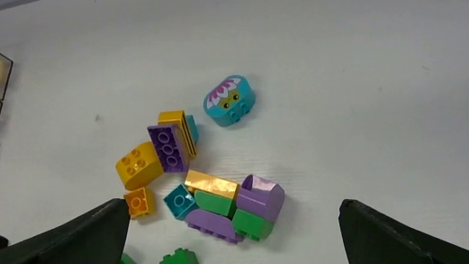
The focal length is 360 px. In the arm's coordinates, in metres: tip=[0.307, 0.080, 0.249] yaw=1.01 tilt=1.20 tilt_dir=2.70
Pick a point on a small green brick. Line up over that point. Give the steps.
Small green brick: at (249, 225)
Spot straight below the gripper: (307, 248)
Error right in the picture ≈ -0.051 m
Error up in the picture ≈ 0.020 m
Picture right, in the arm's axes = (cos(yaw), sin(yaw)) = (cos(1.01), sin(1.01)) = (0.532, 0.847)
Picture up, in the arm's axes = (-sin(yaw), cos(yaw)) = (-0.847, 0.532)
Move = error right × picture right + error up × picture up = -0.051 × (0.532, 0.847) + 0.020 × (-0.847, 0.532) = (-0.044, -0.033) m
Target = tip + move = (0.307, 0.080) + (-0.044, -0.033) = (0.263, 0.047) m
Length of the move = √((-0.044)² + (-0.033)²) = 0.055 m
Lined up before the move (within 0.02 m)? 0.055 ≥ 0.02, so no
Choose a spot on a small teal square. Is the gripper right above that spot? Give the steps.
Small teal square: at (179, 201)
Spot straight below the gripper: (307, 248)
Error right in the picture ≈ -0.145 m
Error up in the picture ≈ 0.058 m
Picture right, in the arm's axes = (cos(yaw), sin(yaw)) = (cos(1.01), sin(1.01)) = (0.532, 0.847)
Picture up, in the arm's axes = (-sin(yaw), cos(yaw)) = (-0.847, 0.532)
Move = error right × picture right + error up × picture up = -0.145 × (0.532, 0.847) + 0.058 × (-0.847, 0.532) = (-0.126, -0.092) m
Target = tip + move = (0.307, 0.080) + (-0.126, -0.092) = (0.181, -0.012) m
Length of the move = √((-0.126)² + (-0.092)²) = 0.156 m
Lined up (within 0.02 m)? 0.156 ≥ 0.02, so no
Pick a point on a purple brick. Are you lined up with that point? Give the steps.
Purple brick: at (211, 223)
Spot straight below the gripper: (307, 248)
Error right in the picture ≈ -0.097 m
Error up in the picture ≈ 0.026 m
Picture right, in the arm's axes = (cos(yaw), sin(yaw)) = (cos(1.01), sin(1.01)) = (0.532, 0.847)
Picture up, in the arm's axes = (-sin(yaw), cos(yaw)) = (-0.847, 0.532)
Move = error right × picture right + error up × picture up = -0.097 × (0.532, 0.847) + 0.026 × (-0.847, 0.532) = (-0.074, -0.068) m
Target = tip + move = (0.307, 0.080) + (-0.074, -0.068) = (0.233, 0.012) m
Length of the move = √((-0.074)² + (-0.068)²) = 0.100 m
Lined up (within 0.02 m)? 0.100 ≥ 0.02, so no
